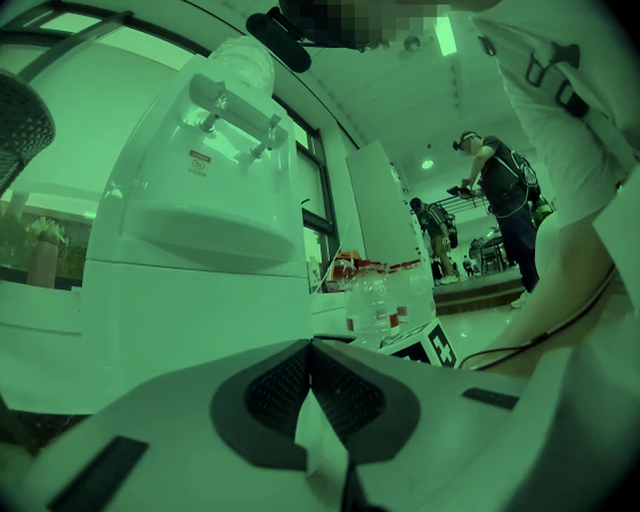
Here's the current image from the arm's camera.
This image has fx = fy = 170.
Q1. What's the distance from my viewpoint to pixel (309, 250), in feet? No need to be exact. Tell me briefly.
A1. 5 feet from the camera.

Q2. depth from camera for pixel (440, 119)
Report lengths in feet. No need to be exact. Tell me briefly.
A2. Close to 7 feet.

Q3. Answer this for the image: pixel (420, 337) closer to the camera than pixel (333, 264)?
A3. Yes

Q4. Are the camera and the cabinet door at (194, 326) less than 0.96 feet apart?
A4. Yes

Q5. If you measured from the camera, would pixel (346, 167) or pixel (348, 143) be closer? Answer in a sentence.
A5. Pixel (346, 167) sits closer.

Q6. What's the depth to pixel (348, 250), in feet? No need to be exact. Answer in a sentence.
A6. It's 5 feet away.

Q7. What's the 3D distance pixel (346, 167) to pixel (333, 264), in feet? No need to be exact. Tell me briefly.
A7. Roughly 4 feet.

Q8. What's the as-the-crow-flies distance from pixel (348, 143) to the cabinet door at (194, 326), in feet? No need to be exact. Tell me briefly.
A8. Around 9 feet, point to point.

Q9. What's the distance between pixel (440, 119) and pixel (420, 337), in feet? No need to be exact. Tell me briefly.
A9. roughly 12 feet

